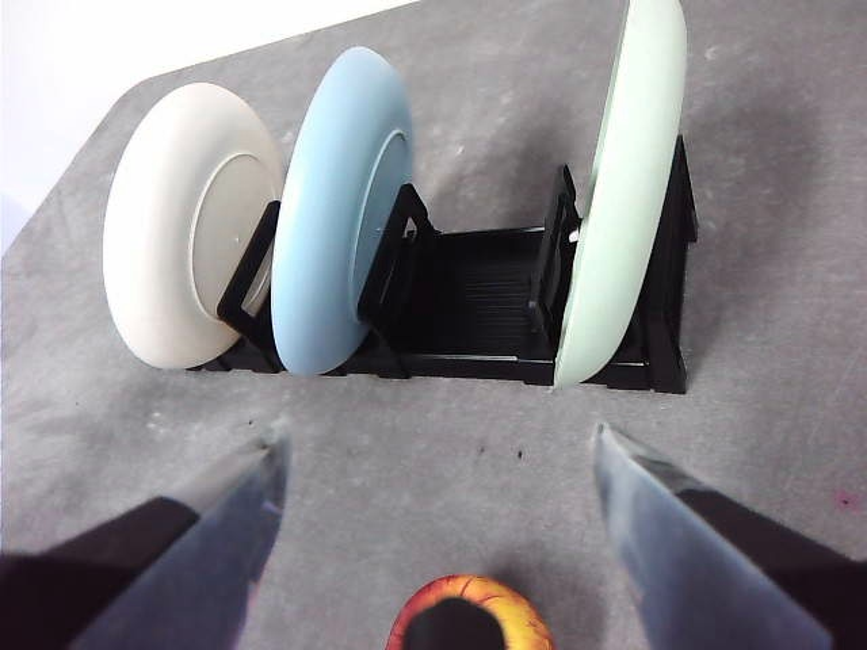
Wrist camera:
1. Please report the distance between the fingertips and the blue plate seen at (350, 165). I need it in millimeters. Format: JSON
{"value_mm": 198}
